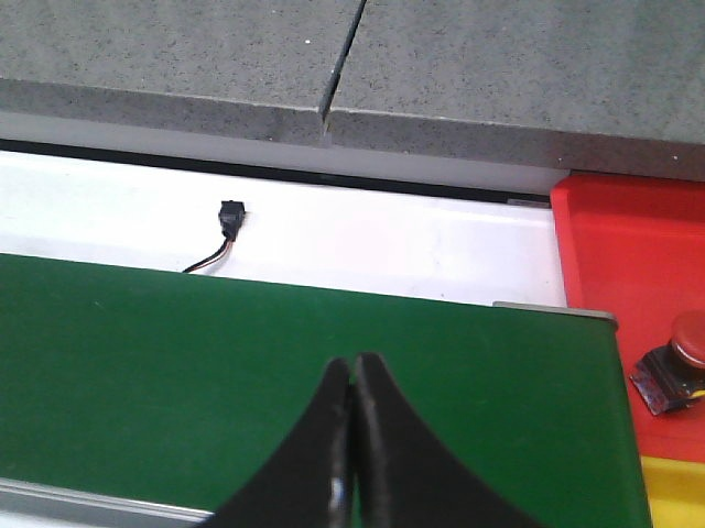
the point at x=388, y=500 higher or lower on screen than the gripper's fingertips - Lower
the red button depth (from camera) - 34 centimeters
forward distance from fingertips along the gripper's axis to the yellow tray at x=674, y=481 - 17 centimeters
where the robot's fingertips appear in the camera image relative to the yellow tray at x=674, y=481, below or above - Above
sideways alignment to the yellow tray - Right by 19 centimeters
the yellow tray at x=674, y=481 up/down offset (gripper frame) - Down by 18 centimeters
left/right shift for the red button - Right by 21 centimeters
